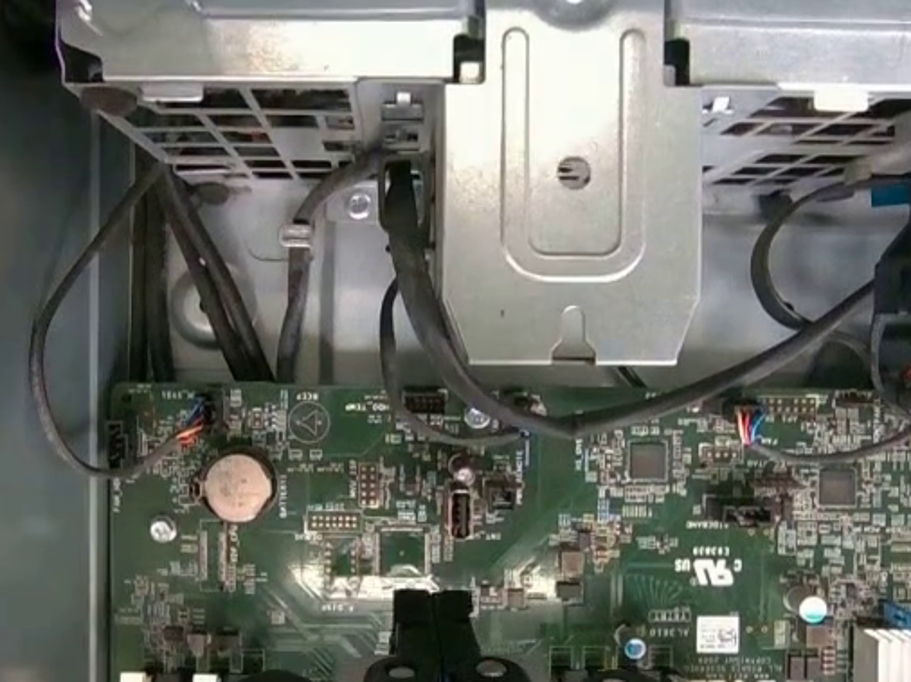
> What camera-frame translation would place the coin battery @ column 234, row 484 exactly where the grey drive cage @ column 575, row 121 is (left/right, up/down, forward/back)?
A) left 80mm; down 82mm; back 76mm B) left 80mm; up 82mm; back 76mm C) right 80mm; up 82mm; back 76mm D) right 80mm; down 82mm; back 76mm
C
> Is the coin battery too wide for a parallel gripper with a 10mm stroke?
A) No B) Yes
B
